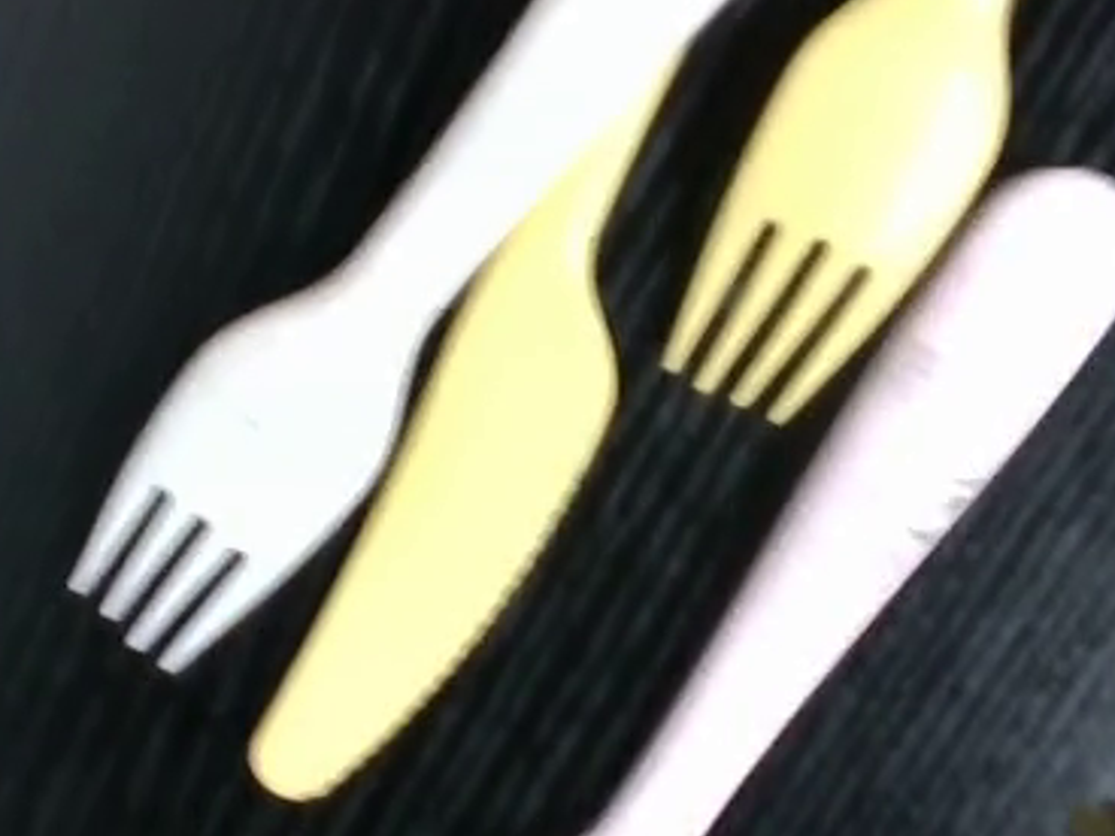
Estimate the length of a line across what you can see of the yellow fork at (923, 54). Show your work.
Real size ≈ 2.3 cm
Edge pixels: (839, 12), (1010, 97)
Apparent size = sqrt((1010 - 839)^2 + (97 - 12)^2) = 191 px
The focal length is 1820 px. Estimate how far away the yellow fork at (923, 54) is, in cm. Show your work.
Distance = focal length * real size / apparent size = 1820 * 2.3 / 191 = 21.9 cm
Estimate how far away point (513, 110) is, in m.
0.212
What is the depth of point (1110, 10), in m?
0.216
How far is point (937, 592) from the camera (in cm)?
23.5
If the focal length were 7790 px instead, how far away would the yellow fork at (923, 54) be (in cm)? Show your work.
Distance = focal length * real size / apparent size = 7790 * 2.3 / 191 = 93.8 cm
